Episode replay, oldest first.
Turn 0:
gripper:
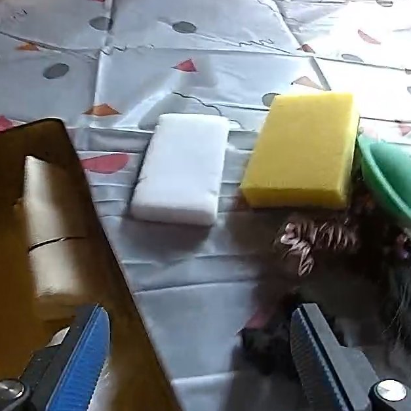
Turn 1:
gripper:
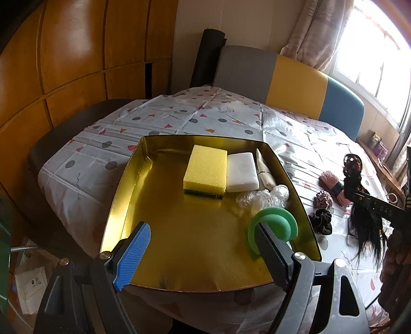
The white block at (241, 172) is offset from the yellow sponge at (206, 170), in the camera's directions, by 6.4 centimeters to the right, 0.4 centimeters down and 0.3 centimeters forward.
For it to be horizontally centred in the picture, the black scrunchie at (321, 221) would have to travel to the left.
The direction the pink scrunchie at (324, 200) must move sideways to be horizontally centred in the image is left.
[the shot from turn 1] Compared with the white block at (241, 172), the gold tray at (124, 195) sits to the left in the photo.
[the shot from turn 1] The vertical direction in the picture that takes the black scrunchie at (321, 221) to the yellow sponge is up.
